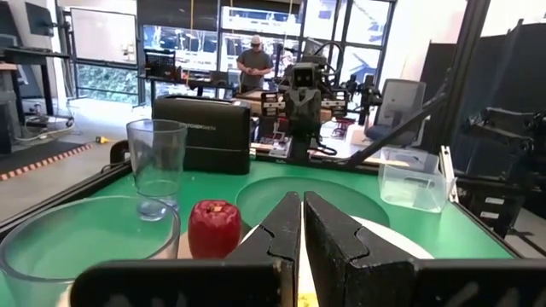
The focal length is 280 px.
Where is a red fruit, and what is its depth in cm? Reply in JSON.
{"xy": [215, 217], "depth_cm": 32.2}
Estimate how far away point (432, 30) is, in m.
3.863
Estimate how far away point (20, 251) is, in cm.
15.1
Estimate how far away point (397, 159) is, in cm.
77.7
